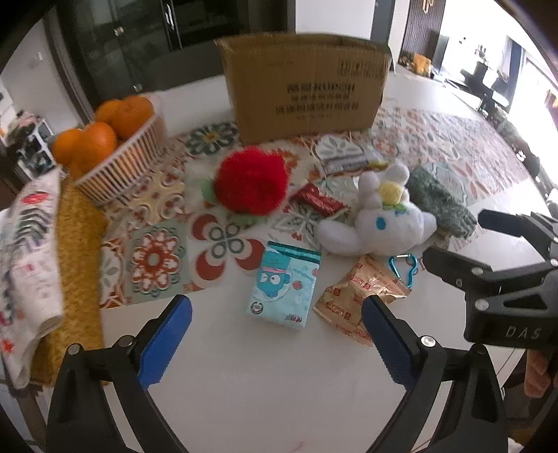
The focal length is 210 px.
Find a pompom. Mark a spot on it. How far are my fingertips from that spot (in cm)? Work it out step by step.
Where the fingertips would meet: at (276, 292), depth ≈ 13.1 cm
Pompom: at (253, 182), depth ≈ 19.6 cm
Forward = object depth − fingertip depth = 19.6 − 13.1 = 6.5 cm
Right of the fingertips ≈ -2.1 cm
Down from the fingertips ≈ -8.6 cm
Distance = √(forward² + right² + down²) = √(6.5² + (-2.1)² + (-8.6)²) = 11.0 cm
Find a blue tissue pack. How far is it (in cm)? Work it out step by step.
Location: (284, 287)
Edges: (256, 277), (313, 291)
Size in pixels = √((313 − 256)² + (291 − 277)²) = 59 px
True size ≈ 5.1 cm
Distance from the camera = focal length × true size ÷ size in pixels = 210 × 5.1 ÷ 59 = 18.2 cm
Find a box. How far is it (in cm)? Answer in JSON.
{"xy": [304, 94], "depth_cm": 24.1}
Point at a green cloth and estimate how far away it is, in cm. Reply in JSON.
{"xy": [441, 205], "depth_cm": 22.2}
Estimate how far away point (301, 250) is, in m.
0.20
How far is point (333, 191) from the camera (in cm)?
26.1
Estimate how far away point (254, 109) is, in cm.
24.7
